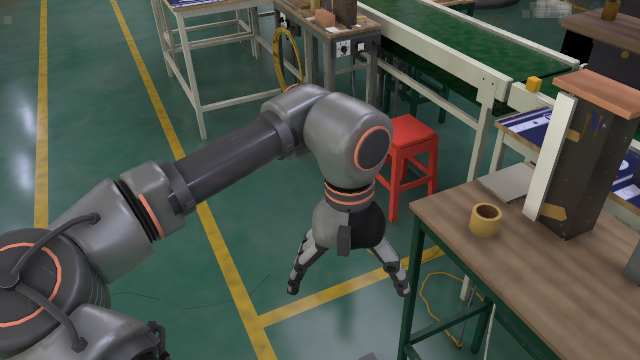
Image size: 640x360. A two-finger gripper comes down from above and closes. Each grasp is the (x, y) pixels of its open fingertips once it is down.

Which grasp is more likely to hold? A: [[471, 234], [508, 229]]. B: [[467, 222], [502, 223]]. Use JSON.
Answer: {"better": "B", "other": "slips"}

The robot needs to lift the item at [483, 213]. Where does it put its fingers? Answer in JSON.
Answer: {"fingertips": [[466, 217], [503, 226]]}

